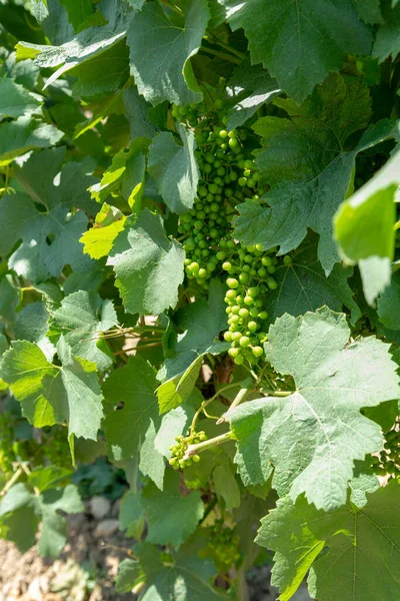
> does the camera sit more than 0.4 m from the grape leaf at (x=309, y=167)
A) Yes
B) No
A)
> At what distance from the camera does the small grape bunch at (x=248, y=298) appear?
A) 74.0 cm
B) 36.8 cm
A)
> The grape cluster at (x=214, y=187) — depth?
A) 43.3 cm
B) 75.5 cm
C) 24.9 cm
B)
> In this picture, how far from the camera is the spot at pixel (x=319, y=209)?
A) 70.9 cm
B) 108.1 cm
A)
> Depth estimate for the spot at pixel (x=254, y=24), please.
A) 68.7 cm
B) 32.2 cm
A)
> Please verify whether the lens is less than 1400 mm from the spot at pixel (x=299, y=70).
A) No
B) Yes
B)
